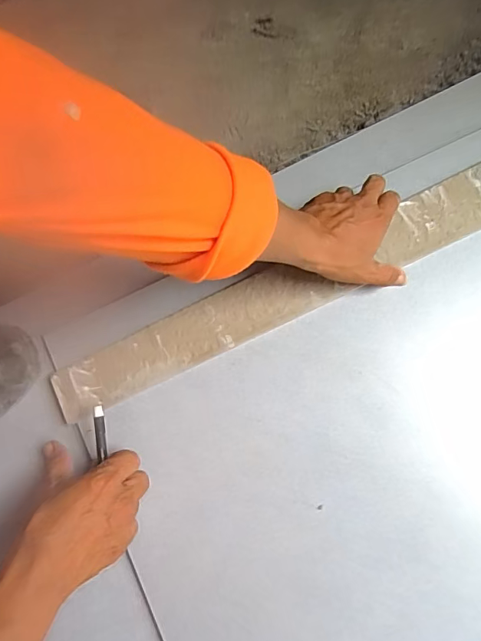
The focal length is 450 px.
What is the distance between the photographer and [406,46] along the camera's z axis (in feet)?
2.057

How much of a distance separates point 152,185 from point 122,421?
1.043 feet

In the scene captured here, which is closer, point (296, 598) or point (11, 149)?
point (11, 149)

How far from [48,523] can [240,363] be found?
229 mm

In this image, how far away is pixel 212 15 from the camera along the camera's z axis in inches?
26.11

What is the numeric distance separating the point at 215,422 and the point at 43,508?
178mm

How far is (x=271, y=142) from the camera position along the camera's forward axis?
24.06 inches

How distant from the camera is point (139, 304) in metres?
0.516

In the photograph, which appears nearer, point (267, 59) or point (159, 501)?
point (159, 501)

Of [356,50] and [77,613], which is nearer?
[77,613]

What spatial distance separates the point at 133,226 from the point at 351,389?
32.1 centimetres

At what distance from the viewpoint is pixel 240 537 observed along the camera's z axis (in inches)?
18.04

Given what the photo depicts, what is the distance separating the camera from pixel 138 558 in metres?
0.459

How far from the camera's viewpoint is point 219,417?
487 mm

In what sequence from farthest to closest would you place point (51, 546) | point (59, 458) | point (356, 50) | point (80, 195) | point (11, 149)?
1. point (356, 50)
2. point (59, 458)
3. point (51, 546)
4. point (80, 195)
5. point (11, 149)

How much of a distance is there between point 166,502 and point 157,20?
664mm

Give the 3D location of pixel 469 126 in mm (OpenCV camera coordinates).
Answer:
(284, -240, 545)

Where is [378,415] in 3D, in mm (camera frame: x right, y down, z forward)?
(147, 101, 471)

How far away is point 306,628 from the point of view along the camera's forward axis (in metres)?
0.440

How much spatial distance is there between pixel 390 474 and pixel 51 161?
41.9cm

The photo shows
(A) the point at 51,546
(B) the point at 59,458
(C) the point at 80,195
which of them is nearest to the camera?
(C) the point at 80,195

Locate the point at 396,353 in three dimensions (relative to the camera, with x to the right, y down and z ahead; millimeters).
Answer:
(171, 37, 486)

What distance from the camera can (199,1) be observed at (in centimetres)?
67.3
